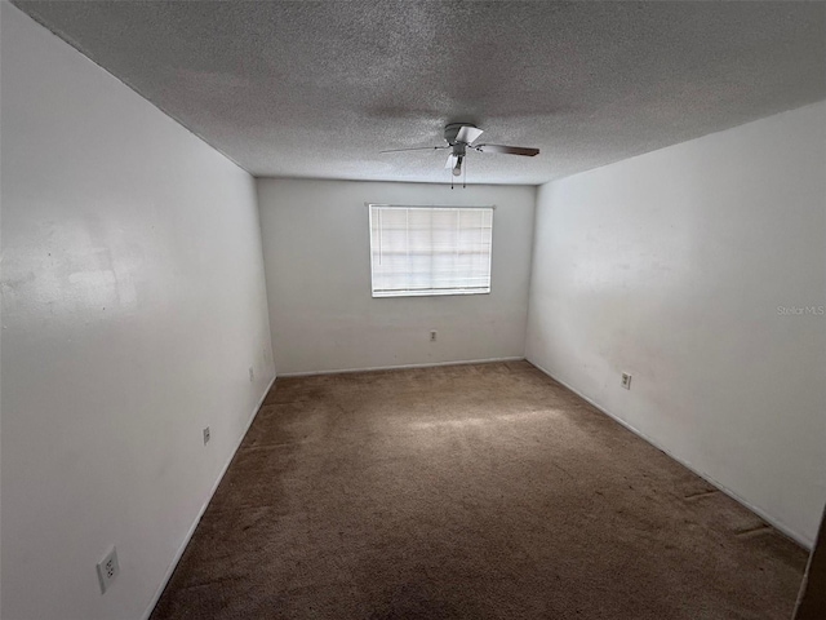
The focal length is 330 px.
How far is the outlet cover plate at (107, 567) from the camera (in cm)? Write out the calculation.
Opposite edges: (114, 546), (101, 593)
True size ~ 17.8 cm
Size in the image = sqrt((114 - 101)**2 + (593 - 546)**2) = 49 px
Depth = focal length * true size / size in the image = 330 * 17.8 / 49 = 119.9 cm
